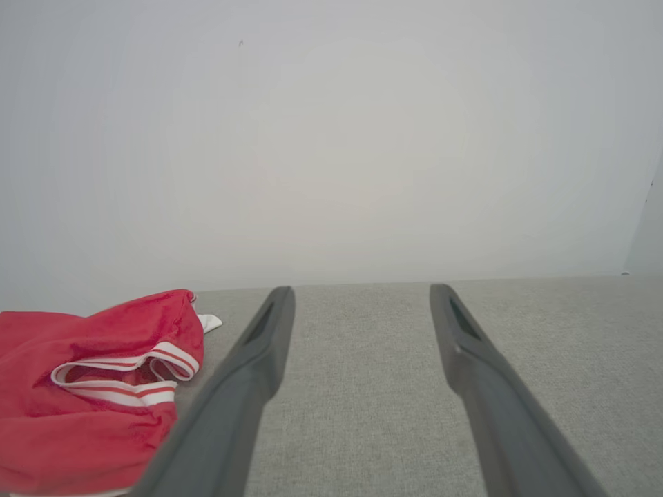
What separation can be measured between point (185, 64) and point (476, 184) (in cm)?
50.2

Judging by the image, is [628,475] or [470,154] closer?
[628,475]

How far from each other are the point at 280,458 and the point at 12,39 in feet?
2.086

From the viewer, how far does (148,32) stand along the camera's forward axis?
478mm

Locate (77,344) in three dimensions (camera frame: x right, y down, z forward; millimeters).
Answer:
(-190, 72, 271)

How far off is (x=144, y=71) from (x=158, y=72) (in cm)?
1.9

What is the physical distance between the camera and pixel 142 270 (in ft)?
2.048

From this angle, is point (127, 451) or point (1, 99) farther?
point (1, 99)

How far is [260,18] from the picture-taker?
0.475m

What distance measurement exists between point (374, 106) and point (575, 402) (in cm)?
46.2

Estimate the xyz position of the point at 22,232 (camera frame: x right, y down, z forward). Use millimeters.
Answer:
(-506, -26, 591)

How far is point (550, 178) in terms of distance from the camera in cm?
58.8

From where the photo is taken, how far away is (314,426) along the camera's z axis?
271 mm

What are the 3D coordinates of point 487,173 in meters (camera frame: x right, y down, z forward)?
(0.279, -0.135, 0.579)

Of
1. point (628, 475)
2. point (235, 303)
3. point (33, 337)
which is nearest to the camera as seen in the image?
point (628, 475)

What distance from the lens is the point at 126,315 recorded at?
322mm

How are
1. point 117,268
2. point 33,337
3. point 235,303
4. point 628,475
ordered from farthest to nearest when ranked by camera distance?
point 117,268
point 235,303
point 33,337
point 628,475

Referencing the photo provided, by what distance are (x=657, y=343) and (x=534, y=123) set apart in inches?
15.82

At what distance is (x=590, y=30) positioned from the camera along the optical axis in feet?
1.606

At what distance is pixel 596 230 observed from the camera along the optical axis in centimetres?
63.8

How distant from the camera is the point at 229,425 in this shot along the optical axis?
0.064 metres

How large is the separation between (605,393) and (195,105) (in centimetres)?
60.3

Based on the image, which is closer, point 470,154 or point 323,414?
point 323,414
